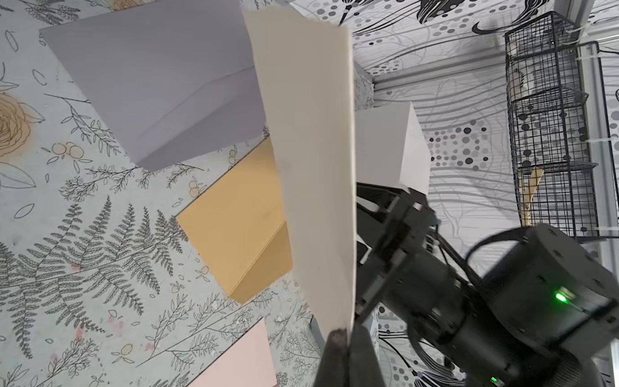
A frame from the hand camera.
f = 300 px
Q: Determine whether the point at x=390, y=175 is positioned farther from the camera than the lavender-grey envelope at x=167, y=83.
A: Yes.
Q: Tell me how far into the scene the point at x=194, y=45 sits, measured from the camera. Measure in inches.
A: 13.5in.
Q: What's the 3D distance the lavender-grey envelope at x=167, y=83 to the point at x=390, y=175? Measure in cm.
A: 31.2cm.
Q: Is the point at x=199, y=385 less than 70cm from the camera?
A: Yes.
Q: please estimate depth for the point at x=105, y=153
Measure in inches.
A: 10.9in.
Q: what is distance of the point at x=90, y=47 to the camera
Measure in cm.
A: 26.6cm.
